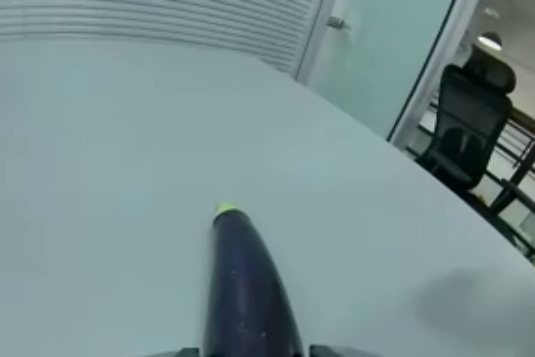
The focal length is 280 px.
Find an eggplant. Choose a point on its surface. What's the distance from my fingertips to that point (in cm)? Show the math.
Where the fingertips would meet: at (284, 341), depth ≈ 11.0 cm
Eggplant: at (251, 331), depth ≈ 10.0 cm
Forward = object depth - fingertip depth = 10.0 - 11.0 = -1.0 cm
Right of the fingertips ≈ -1.3 cm
Down from the fingertips ≈ -0.9 cm
Straight-line distance = √(forward² + right² + down²) = √((-1.0)² + (-1.3)² + (-0.9)²) = 1.9 cm
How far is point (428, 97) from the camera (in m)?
1.493
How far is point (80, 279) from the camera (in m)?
0.149
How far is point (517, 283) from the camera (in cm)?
26.0
